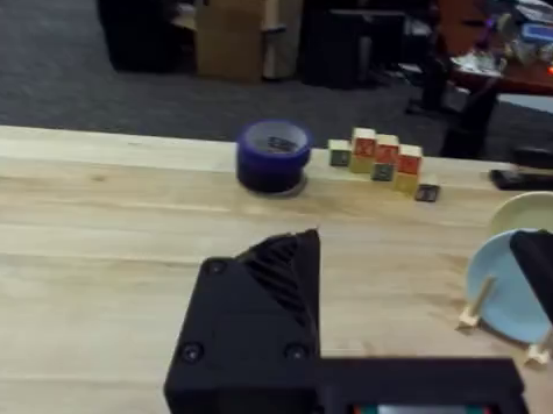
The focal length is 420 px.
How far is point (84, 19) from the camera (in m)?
4.015
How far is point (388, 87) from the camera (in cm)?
336.2
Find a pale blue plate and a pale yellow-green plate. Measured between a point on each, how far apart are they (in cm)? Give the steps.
Pale blue plate: pixel (513, 314), depth ≈ 40.7 cm
Pale yellow-green plate: pixel (550, 211), depth ≈ 42.6 cm
Offset across the image ≈ 10.9 cm
Depth offset = 42.6 - 40.7 = 1.9 cm
Distance = sqrt(offset across the image^2 + depth offset^2) = sqrt(10.9^2 + 1.9^2) = 11.1 cm
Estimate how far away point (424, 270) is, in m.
0.488
